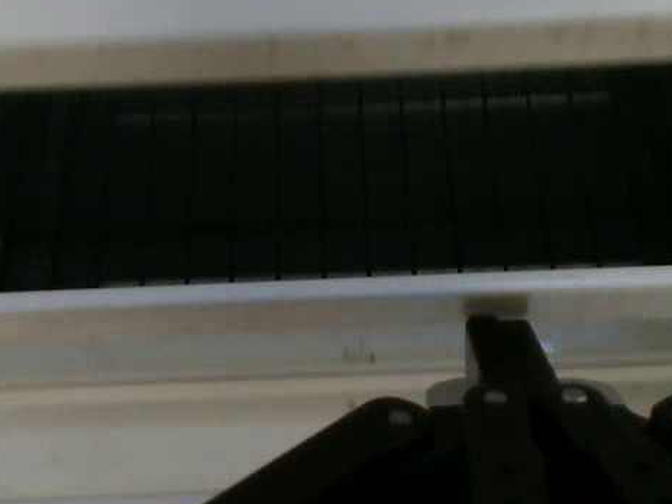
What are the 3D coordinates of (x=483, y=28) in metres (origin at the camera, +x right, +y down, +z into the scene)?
(0.033, -0.050, 0.195)

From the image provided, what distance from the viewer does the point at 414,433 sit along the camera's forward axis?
0.418 ft

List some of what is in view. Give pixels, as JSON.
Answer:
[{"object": "rack", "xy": [315, 183]}]

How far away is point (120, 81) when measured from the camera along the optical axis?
204 mm

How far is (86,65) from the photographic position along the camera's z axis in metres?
0.200

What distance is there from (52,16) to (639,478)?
0.157 meters

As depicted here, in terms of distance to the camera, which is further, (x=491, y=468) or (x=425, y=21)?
(x=425, y=21)

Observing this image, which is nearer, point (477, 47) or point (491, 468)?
point (491, 468)

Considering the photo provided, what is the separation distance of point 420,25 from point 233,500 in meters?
0.120

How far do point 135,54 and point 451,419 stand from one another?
0.373 ft

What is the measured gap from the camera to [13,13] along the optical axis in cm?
19.8

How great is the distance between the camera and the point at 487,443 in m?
0.119

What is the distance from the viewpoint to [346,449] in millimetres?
124

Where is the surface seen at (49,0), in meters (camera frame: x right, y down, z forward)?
(-0.065, -0.057, 0.199)

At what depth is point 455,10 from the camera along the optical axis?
19.5 cm

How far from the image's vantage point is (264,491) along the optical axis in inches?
4.54
